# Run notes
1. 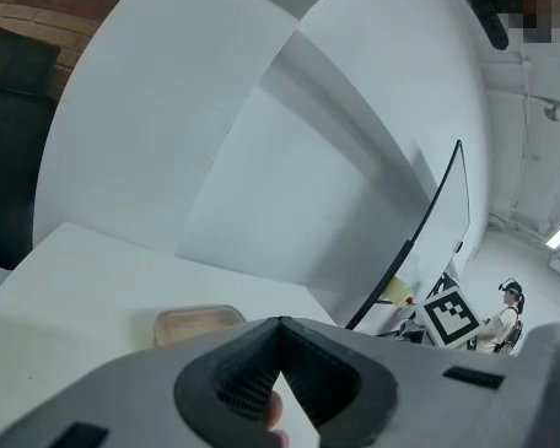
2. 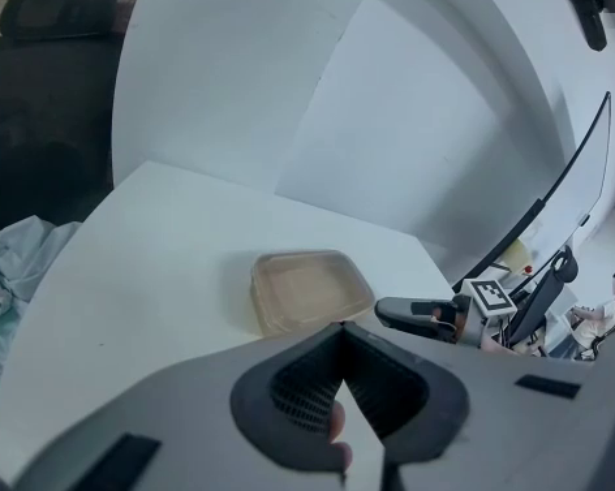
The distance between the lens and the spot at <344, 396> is 7.7 in.
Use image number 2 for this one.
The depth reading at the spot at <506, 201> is 29.6 in.
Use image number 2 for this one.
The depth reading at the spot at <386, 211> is 29.1 in.
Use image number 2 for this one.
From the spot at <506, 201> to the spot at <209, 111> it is 53.6 in.
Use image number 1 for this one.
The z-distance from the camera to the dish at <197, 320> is 9.9 in.
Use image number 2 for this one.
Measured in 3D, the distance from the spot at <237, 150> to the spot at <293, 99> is 5.9 in.
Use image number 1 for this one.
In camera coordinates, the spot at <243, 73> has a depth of 13.8 in.
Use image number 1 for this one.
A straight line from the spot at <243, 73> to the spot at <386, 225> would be 43.6 in long.
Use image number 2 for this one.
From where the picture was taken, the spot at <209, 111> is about 12.2 in away.
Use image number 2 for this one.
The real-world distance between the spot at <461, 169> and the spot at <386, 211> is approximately 14.7 in.
